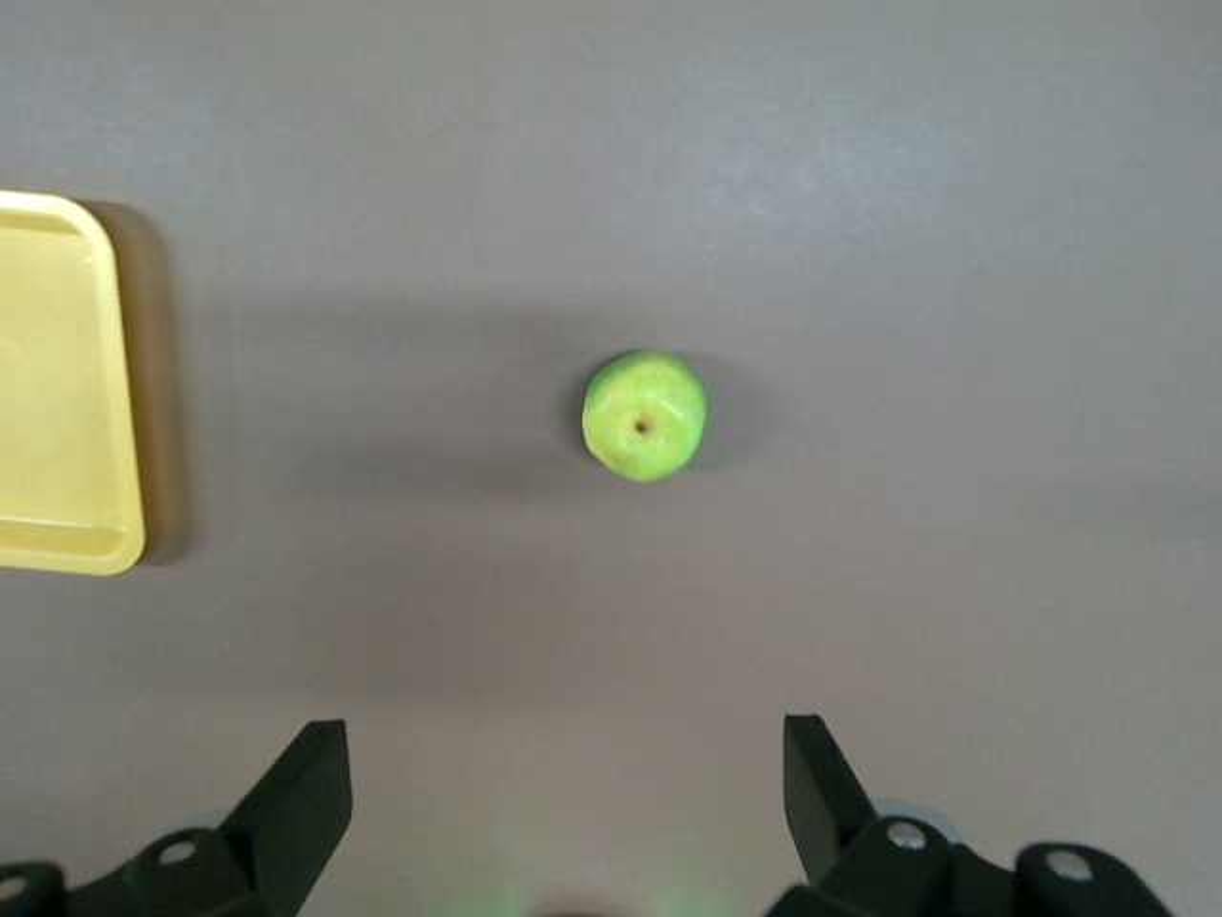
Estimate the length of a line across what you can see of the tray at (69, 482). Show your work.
Actual span ≈ 26.3 cm
Endpoints: (72, 203), (72, 572)
Span in pixels = 572 - 203 = 369 px
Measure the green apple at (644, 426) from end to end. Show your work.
Actual span ≈ 8.0 cm
Endpoints: (644, 350), (644, 480)
Span in pixels = 480 - 350 = 130 px
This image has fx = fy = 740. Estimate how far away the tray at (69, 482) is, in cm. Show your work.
Depth = focal length · actual span / span in pixels = 740 · 26.3 / 369 = 52.7 cm
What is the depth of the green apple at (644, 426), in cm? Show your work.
Depth = focal length · actual span / span in pixels = 740 · 8.0 / 130 = 45.5 cm
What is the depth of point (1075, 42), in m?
0.424
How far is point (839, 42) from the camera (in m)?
0.432
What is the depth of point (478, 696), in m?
0.584
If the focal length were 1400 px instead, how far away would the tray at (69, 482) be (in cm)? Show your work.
Depth = focal length · actual span / span in pixels = 1400 · 26.3 / 369 = 99.8 cm
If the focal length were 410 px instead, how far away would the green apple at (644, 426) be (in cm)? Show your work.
Depth = focal length · actual span / span in pixels = 410 · 8.0 / 130 = 25.2 cm
